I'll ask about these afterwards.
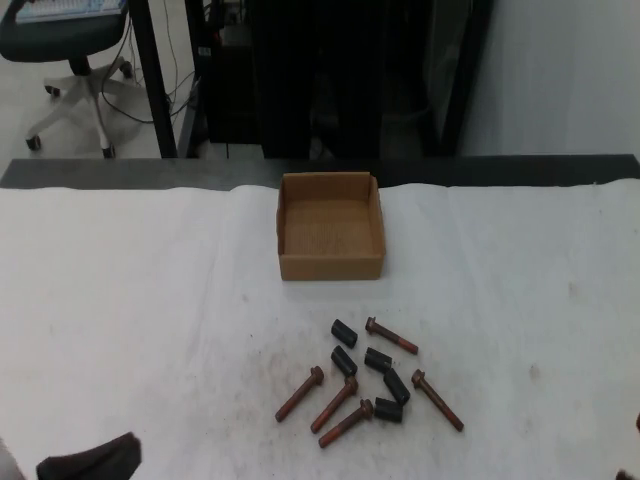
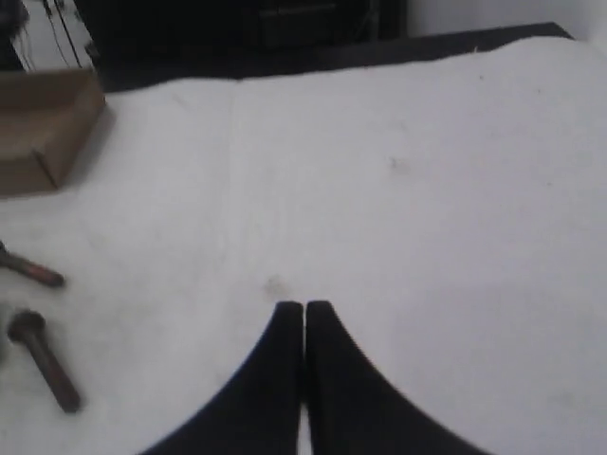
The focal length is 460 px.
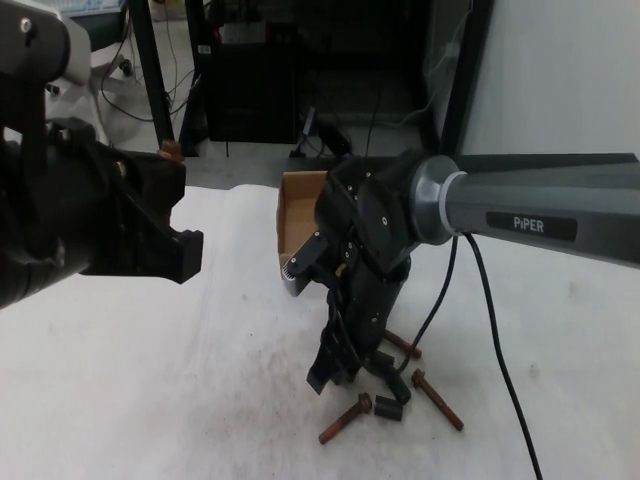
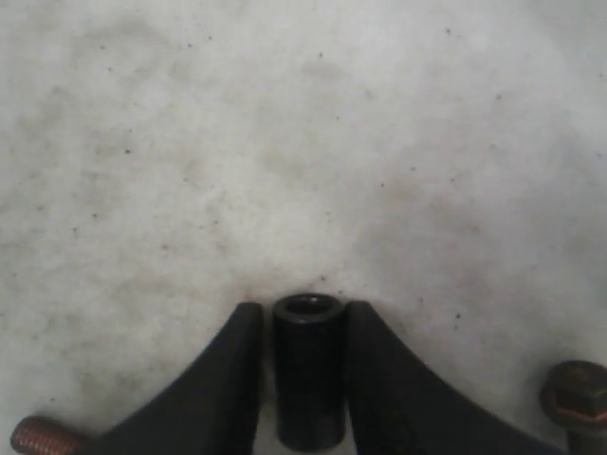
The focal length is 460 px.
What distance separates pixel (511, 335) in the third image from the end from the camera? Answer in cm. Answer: Roughly 25.5 cm.
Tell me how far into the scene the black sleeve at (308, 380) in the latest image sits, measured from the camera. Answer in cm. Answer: Close to 10.9 cm.
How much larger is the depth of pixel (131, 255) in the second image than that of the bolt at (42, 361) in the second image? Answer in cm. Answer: My estimate is 6.4 cm.
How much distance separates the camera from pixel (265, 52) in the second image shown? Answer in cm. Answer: Pixel (265, 52) in the second image shown sits about 56.5 cm away.
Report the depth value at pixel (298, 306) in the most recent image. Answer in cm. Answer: That's 11.9 cm.
